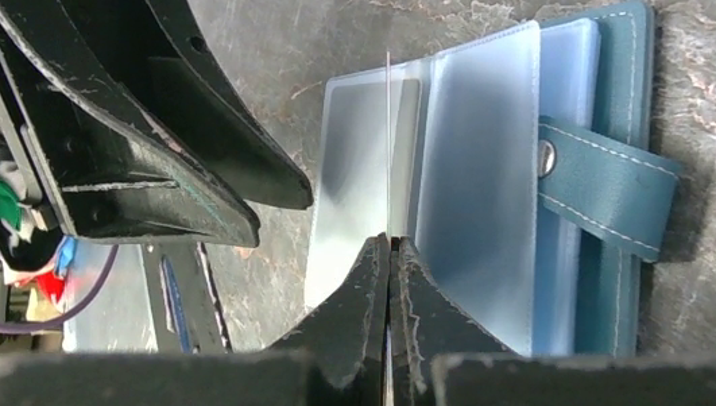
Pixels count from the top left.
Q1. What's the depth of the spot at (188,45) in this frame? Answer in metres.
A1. 0.237 m.

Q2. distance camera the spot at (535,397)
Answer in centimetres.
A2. 3.2 cm.

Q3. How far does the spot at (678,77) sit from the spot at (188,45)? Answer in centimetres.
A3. 18.2 cm.

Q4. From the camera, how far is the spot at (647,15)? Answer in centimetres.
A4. 13.3 cm.

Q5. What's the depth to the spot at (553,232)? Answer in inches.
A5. 5.6 in.

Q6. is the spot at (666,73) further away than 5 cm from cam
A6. Yes.

